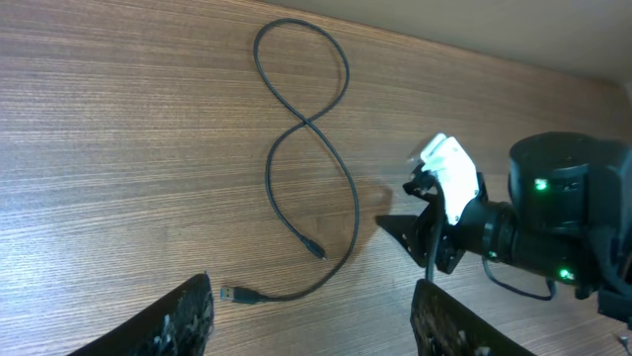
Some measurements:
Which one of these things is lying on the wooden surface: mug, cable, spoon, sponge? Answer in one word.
Cable

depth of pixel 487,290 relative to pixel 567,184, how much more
approx. 0.262 m

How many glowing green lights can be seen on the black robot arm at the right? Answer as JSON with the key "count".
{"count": 2}

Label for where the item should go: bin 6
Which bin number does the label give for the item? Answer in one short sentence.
The item should go in bin 6.

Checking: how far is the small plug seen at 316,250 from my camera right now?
approx. 0.374 m

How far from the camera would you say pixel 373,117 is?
approx. 0.456 m

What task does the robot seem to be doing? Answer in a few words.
Possibly picking up a cable

